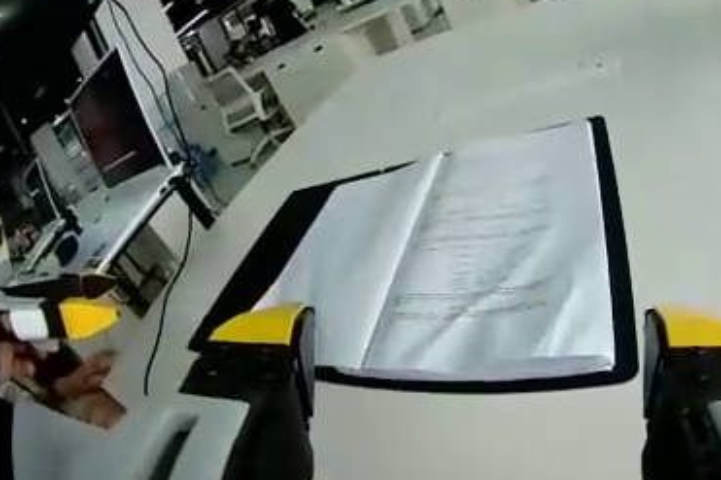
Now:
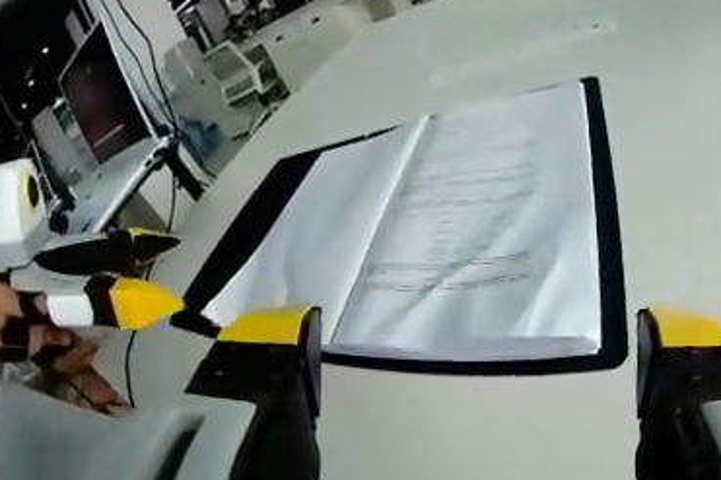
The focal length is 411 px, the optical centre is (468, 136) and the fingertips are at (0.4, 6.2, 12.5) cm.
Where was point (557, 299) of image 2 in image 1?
[574, 322]
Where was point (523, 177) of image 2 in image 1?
[537, 213]
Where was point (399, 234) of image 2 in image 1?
[421, 266]
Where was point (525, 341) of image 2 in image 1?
[546, 360]
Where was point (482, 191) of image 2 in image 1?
[499, 226]
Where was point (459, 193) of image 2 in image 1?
[476, 228]
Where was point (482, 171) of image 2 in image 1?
[498, 207]
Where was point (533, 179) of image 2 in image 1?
[546, 214]
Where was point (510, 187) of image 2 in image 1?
[524, 222]
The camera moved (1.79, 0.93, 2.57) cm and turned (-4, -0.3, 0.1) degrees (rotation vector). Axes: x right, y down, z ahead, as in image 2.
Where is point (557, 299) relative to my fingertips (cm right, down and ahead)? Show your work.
In image 1: (574, 322)
Lens distortion: too large to triangulate
Estimated depth ≈ 22.1 cm
Right of the camera ≈ 5.1 cm
Down from the camera ≈ 9.4 cm
Offset = (right, down, depth) - fingertips = (5.1, 9.4, 22.1) - (0.4, 6.2, 12.5) = (4.7, 3.2, 9.6) cm
Between the fingers? no
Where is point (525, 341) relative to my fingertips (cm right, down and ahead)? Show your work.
In image 1: (546, 360)
Lens distortion: too large to triangulate
Estimated depth ≈ 20.7 cm
Right of the camera ≈ 3.2 cm
Down from the camera ≈ 11.4 cm
Offset = (right, down, depth) - fingertips = (3.2, 11.4, 20.7) - (0.4, 6.2, 12.5) = (2.8, 5.2, 8.2) cm
Between the fingers? no
